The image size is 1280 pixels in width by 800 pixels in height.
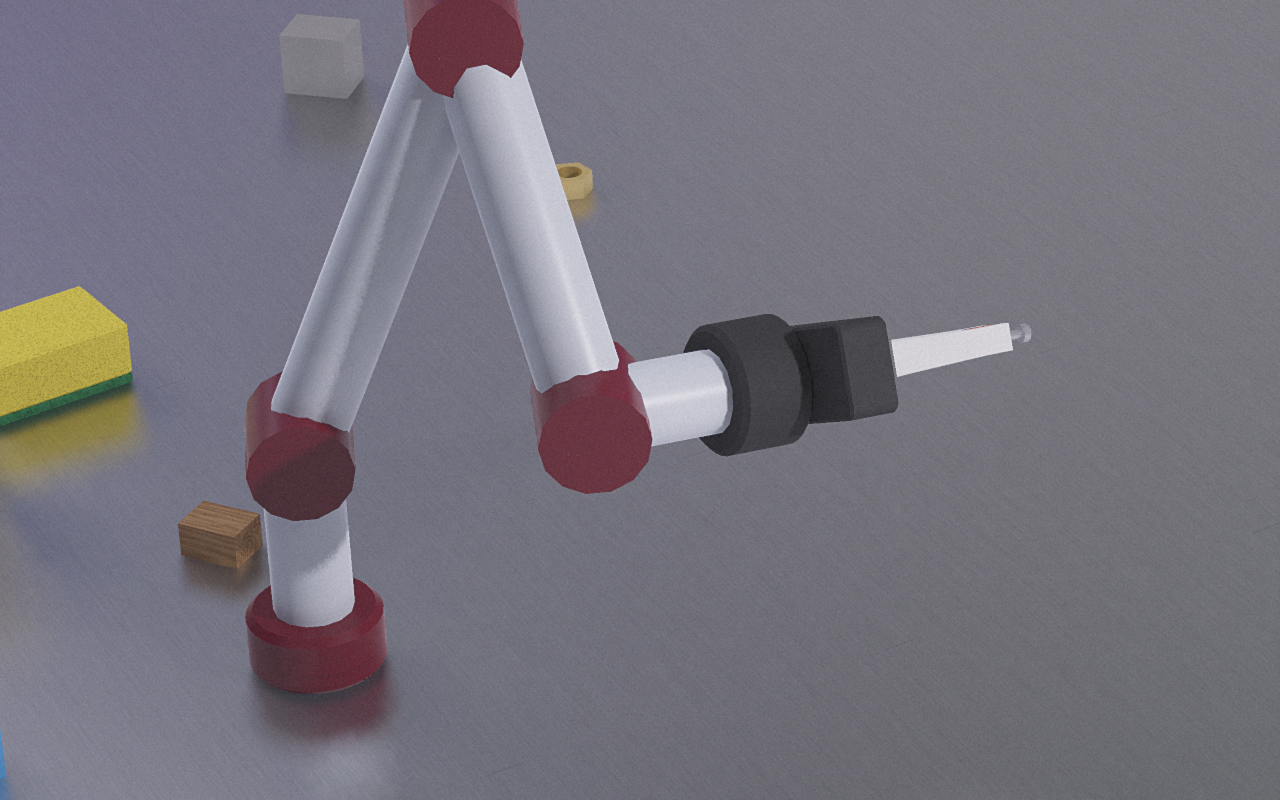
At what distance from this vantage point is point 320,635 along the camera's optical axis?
2.342 m

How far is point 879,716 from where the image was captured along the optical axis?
231.7 centimetres

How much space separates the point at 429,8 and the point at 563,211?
0.121m

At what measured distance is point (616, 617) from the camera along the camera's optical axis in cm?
241.0

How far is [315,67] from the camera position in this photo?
9.789ft

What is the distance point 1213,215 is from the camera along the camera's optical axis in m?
2.791

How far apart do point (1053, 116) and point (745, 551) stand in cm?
57.4

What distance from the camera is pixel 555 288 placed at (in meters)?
2.188

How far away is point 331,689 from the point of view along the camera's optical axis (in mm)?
2352

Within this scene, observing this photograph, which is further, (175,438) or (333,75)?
(333,75)

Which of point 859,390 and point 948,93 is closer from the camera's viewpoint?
point 859,390

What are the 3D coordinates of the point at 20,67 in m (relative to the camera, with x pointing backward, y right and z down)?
(-3.053, -0.427, -0.229)

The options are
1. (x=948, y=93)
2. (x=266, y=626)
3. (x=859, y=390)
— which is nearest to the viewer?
(x=859, y=390)

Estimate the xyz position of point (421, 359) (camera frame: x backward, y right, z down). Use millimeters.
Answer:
(-2670, -132, -24)

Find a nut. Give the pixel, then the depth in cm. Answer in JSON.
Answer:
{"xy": [575, 180], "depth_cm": 283.9}

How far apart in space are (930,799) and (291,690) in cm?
35.2

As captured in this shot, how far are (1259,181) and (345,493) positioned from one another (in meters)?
0.785

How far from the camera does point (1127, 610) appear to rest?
239.6 cm
